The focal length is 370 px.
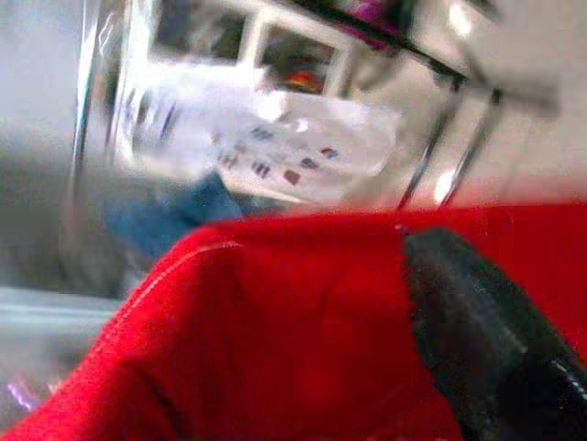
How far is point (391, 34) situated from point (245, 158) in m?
0.41

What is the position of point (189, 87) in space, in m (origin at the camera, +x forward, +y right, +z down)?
(0.644, -0.177, -0.225)

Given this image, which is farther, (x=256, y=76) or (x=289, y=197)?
(x=289, y=197)

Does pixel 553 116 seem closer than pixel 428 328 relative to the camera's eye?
No

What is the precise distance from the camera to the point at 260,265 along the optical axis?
104 mm

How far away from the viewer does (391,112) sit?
0.81 meters

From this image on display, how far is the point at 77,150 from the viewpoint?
2.414 ft

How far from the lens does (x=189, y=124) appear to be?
2.474ft

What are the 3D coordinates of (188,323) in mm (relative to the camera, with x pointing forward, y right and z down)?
(80, -22, 23)

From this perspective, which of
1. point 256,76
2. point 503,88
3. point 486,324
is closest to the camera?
point 486,324

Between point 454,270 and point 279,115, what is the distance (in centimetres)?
65.1

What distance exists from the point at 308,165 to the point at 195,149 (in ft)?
0.85

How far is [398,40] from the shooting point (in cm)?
79.4

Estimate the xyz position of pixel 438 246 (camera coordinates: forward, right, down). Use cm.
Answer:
(8.1, 3.2, 0.7)

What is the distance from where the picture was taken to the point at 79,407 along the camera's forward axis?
0.200 ft

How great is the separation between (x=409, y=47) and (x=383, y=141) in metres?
0.21

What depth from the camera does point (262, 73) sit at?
0.62m

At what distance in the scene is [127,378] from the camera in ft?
0.22

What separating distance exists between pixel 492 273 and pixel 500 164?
0.89m

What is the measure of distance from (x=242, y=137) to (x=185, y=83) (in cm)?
17.7

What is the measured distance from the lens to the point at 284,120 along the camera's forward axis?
2.326 feet

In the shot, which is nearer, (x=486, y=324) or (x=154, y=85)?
(x=486, y=324)

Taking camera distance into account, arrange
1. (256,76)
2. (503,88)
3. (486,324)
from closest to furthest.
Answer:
(486,324) < (256,76) < (503,88)
